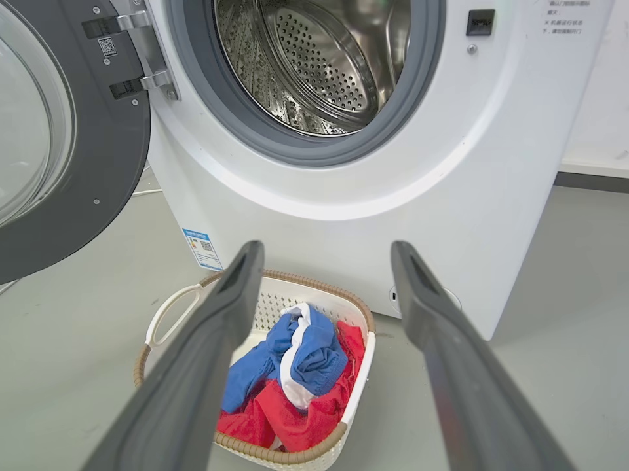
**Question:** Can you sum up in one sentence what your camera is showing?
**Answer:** My two gripper fingers are in front of an open white front-loading appliance, with a basket of red and blue fabric on the grey floor below it.

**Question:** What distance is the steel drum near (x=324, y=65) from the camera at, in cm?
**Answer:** around 72.8 cm

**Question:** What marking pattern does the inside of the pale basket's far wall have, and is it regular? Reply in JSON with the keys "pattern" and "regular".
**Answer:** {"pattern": "small holes", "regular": true}

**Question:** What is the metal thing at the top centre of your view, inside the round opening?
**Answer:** A washing machine drum

